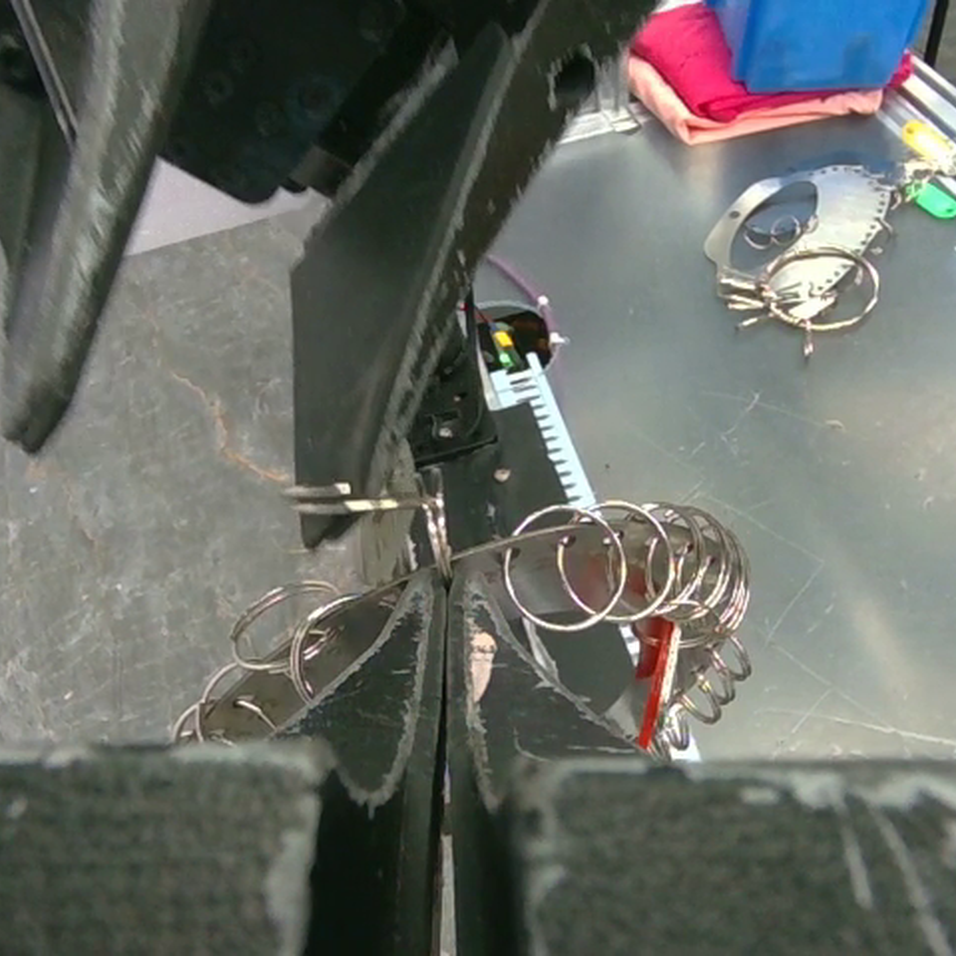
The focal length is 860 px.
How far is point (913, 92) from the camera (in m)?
0.795
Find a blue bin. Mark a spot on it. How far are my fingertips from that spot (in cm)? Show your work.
Where the fingertips would meet: pixel (446, 588), depth ≈ 14.9 cm
Blue bin: pixel (811, 44), depth ≈ 75.0 cm
Forward = object depth - fingertip depth = 75.0 - 14.9 = 60.1 cm
Right of the fingertips ≈ 31.3 cm
Down from the fingertips ≈ -40.1 cm
Distance = √(forward² + right² + down²) = √(60.1² + 31.3² + (-40.1)²) = 78.7 cm
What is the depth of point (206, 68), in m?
0.150
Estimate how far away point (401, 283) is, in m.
0.129
